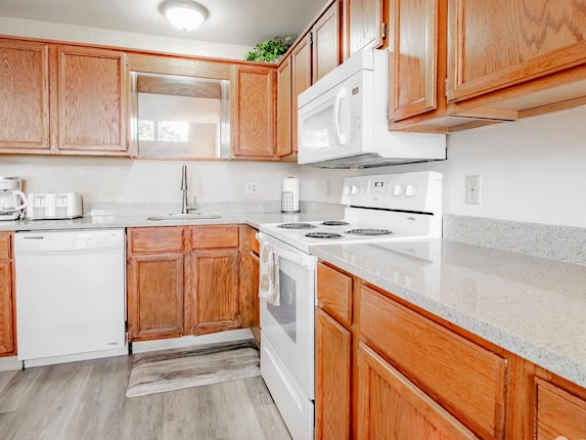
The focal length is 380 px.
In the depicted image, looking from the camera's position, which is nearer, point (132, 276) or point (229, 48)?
point (132, 276)

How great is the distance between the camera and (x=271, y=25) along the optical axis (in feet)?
9.47

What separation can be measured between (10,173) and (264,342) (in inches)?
87.6

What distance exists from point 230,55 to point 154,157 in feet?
3.63

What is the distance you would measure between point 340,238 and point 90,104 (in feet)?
6.99

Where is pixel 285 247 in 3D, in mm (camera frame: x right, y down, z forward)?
(-30, 121, 1693)

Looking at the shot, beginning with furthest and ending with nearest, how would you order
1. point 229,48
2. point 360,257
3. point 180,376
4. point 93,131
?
point 229,48 → point 93,131 → point 180,376 → point 360,257

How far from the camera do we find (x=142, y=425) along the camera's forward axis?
179 centimetres

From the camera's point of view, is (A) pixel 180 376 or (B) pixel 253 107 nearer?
(A) pixel 180 376

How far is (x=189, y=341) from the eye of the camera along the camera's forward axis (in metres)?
2.71

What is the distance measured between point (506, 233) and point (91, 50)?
2.80 meters

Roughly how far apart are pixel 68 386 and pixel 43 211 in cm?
115

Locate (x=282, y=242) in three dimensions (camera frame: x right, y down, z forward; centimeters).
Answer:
(-5, 10, 177)

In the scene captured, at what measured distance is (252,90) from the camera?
300 centimetres

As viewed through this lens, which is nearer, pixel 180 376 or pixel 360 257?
pixel 360 257

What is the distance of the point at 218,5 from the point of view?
8.47ft

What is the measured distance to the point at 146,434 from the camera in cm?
172

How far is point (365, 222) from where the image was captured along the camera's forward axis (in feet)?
6.64

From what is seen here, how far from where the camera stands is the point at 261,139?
3045 millimetres

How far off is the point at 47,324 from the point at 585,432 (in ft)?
8.83

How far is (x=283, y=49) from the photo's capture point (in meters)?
3.03

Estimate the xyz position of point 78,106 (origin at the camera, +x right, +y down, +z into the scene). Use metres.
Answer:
(-1.47, -0.78, 2.65)

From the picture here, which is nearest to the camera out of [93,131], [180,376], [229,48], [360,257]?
[360,257]
